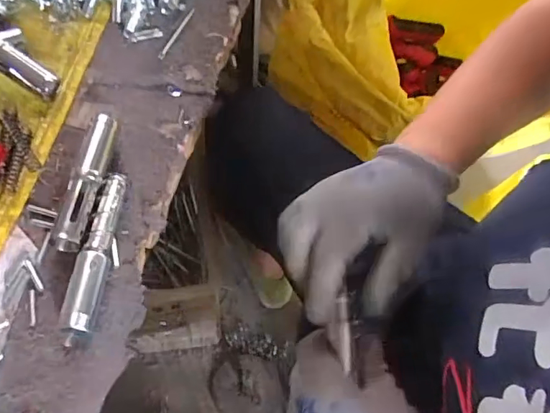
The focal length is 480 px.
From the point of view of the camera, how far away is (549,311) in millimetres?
247

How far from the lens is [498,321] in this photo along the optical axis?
0.27 m

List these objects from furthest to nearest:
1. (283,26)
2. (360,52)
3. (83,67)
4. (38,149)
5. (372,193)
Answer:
1. (283,26)
2. (360,52)
3. (83,67)
4. (38,149)
5. (372,193)

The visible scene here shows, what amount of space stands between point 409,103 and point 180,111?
0.32m

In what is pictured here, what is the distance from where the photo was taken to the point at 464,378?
266mm

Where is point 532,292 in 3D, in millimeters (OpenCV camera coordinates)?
(131, 44, 257)

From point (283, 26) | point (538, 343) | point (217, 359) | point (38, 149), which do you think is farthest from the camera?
point (283, 26)

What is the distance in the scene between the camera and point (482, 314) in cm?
27.4

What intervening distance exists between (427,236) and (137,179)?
0.818 ft

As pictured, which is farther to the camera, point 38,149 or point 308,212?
point 38,149

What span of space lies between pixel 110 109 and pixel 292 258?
0.25 m

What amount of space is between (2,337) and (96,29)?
0.34 meters

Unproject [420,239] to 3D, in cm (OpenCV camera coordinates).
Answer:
(9.7, 2.2, 32.9)

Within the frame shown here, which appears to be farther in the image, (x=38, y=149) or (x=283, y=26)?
(x=283, y=26)

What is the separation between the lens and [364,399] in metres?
0.32

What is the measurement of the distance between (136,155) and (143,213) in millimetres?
64

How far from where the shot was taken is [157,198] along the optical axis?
0.42 metres

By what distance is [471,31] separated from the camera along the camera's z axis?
0.95 m

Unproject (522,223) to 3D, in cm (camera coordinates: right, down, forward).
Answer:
(14.1, 1.0, 28.8)

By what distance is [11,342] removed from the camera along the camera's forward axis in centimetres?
34.4

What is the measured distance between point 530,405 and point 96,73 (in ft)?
1.49

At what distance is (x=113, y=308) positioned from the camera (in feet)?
1.19

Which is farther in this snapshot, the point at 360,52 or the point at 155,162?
the point at 360,52
